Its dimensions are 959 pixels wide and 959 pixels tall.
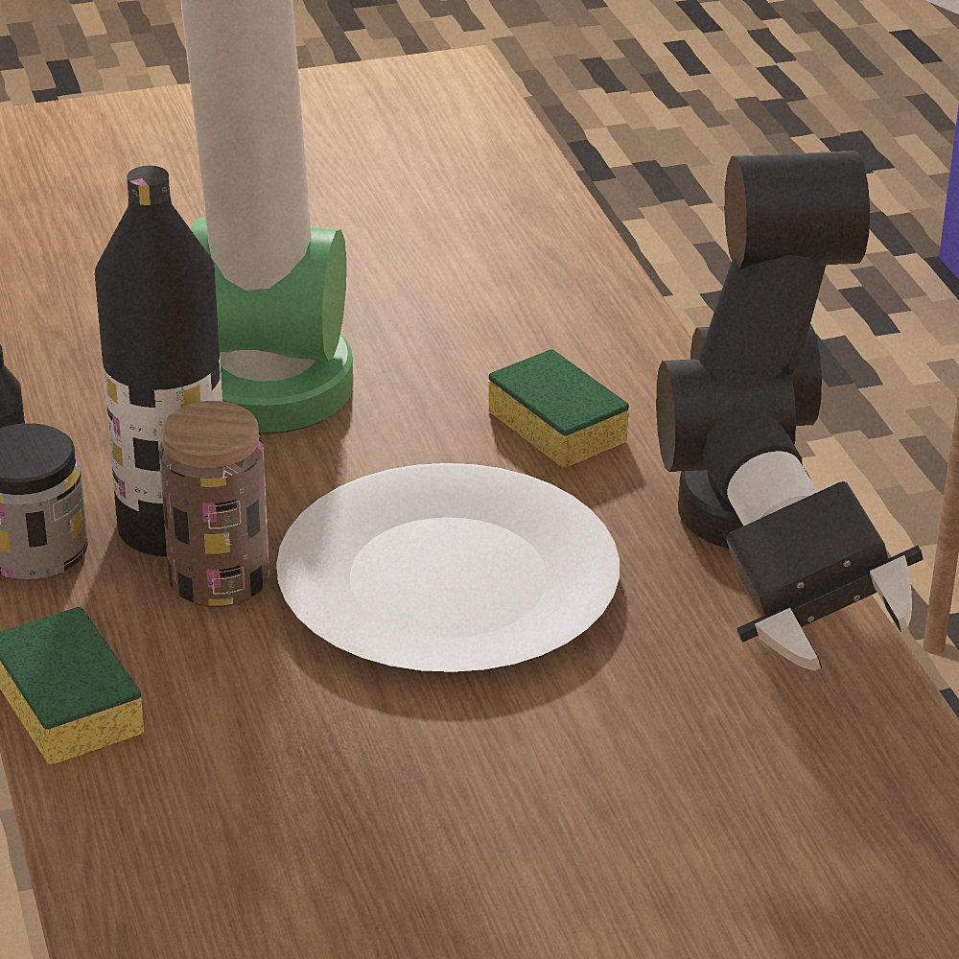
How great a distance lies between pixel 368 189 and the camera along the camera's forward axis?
2.48 m

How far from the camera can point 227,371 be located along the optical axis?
7.065 ft

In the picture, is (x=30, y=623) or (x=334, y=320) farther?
(x=334, y=320)

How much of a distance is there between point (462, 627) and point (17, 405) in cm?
40.6

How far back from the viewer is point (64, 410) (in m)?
2.17

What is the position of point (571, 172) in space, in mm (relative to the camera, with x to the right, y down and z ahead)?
(89, -299, 2512)

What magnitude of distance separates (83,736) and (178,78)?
9.673 ft

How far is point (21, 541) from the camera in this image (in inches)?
76.68

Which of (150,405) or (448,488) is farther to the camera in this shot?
(448,488)

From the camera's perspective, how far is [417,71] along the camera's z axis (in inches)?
105.71

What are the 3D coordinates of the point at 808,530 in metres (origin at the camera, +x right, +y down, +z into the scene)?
(0.220, 0.034, 1.726)

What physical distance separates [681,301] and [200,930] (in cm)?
244.0

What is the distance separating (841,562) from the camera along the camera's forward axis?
5.599 feet

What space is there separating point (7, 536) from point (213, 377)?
0.20 meters

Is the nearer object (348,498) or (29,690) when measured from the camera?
(29,690)

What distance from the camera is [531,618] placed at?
1935 millimetres

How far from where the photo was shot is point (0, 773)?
310.2 centimetres
